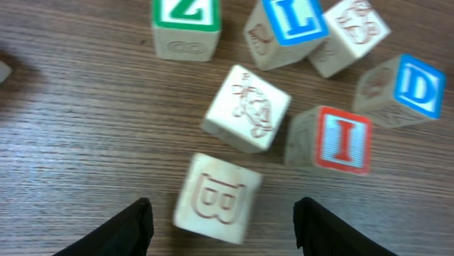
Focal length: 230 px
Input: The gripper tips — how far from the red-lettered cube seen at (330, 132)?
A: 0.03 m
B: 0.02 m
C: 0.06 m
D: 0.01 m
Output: C
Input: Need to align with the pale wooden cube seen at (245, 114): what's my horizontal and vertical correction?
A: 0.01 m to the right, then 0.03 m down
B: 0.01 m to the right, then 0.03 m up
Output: B
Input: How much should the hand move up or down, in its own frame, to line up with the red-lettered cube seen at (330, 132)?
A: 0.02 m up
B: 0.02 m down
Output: A
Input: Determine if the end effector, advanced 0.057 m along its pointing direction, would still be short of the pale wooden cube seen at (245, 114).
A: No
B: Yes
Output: A
